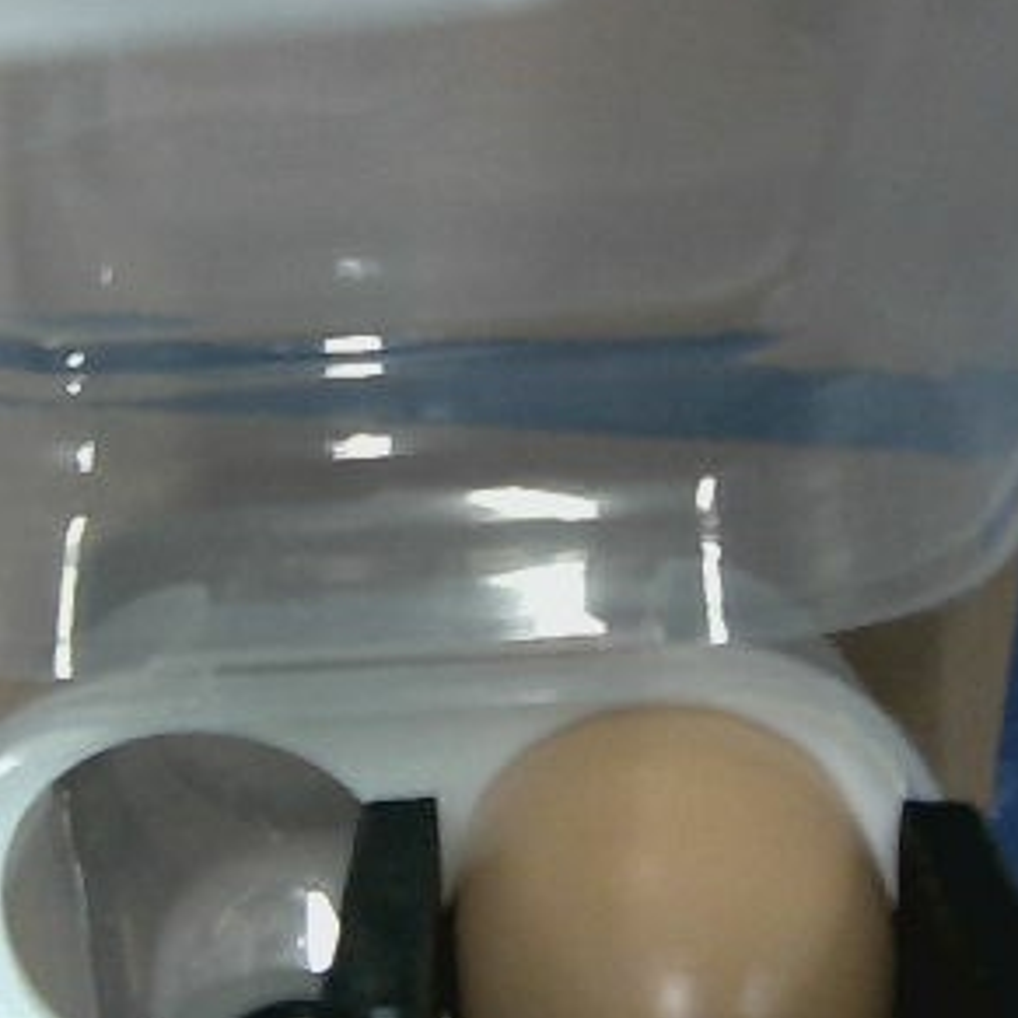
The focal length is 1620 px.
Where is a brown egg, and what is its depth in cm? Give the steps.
Position in the image: (676, 942)
Endpoints: (456, 960), (890, 960)
Size in the image = 890 − 456 = 434 px
Actual size ≈ 3.8 cm
Distance = focal length × actual size / size in the image = 1620 × 3.8 / 434 = 14.2 cm
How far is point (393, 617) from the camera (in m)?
0.16
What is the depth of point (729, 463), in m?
0.18
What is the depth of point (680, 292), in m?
0.18
